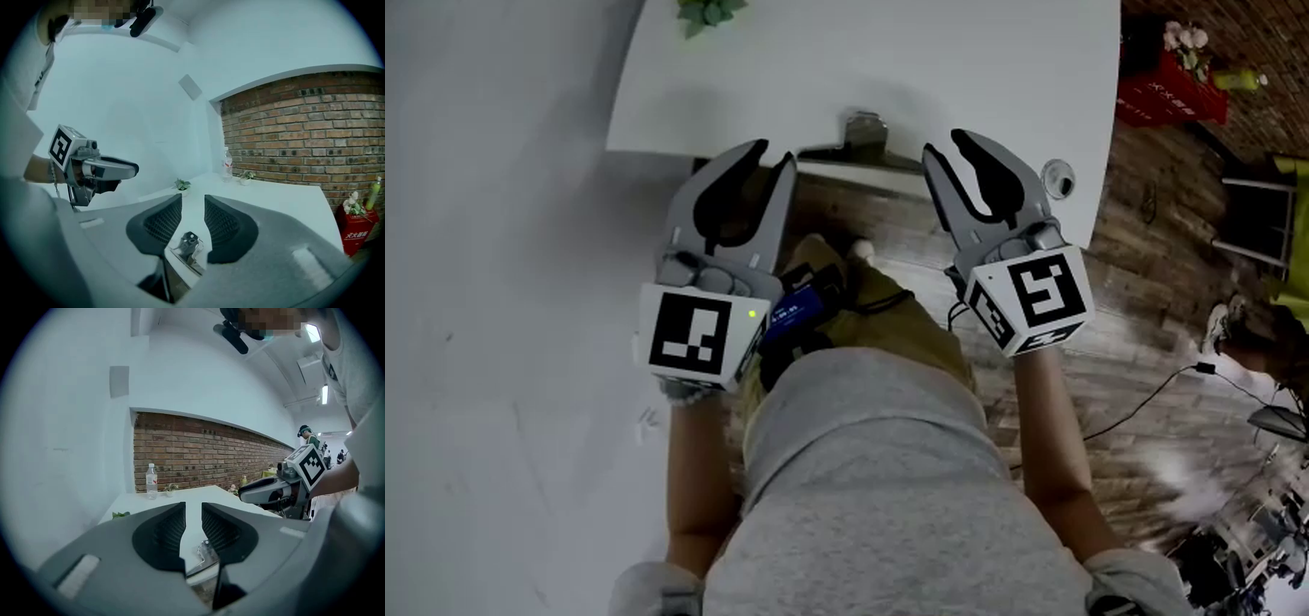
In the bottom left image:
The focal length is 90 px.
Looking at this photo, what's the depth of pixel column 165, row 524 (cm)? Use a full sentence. Measured from the camera, pixel column 165, row 524 is 6.8cm away.
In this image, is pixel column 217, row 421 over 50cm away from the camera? yes
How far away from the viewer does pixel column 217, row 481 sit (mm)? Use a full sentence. Pixel column 217, row 481 lies at roughly 1084mm from the camera.
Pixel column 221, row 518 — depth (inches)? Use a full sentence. In this image, the depth of pixel column 221, row 518 is roughly 2.7in.
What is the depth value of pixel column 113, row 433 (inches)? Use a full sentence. Seen from the camera, pixel column 113, row 433 lies at a depth of 19.3in.
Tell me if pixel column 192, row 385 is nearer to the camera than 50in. yes
